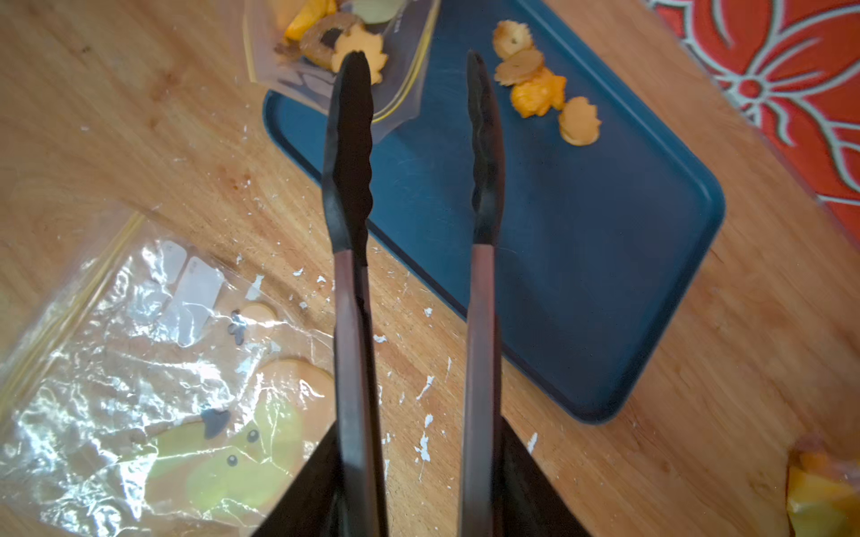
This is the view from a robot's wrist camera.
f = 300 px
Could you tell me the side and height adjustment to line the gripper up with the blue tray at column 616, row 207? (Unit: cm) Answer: 18.8 cm right, 0.1 cm up
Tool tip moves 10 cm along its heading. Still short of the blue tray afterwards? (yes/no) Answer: yes
